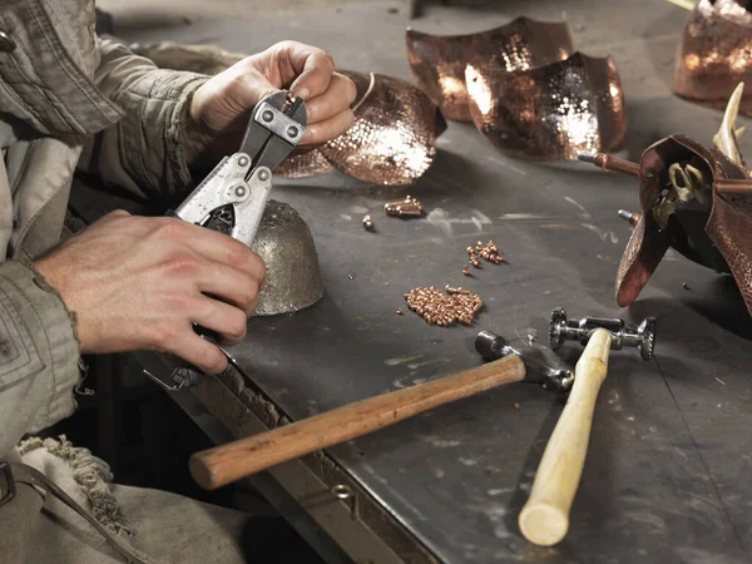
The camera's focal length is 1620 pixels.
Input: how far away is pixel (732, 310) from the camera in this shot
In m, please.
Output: 1.29 m
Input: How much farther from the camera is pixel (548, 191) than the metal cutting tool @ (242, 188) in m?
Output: 0.33 m
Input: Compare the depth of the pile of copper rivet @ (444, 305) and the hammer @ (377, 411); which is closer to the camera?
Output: the hammer
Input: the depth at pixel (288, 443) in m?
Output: 1.05 m
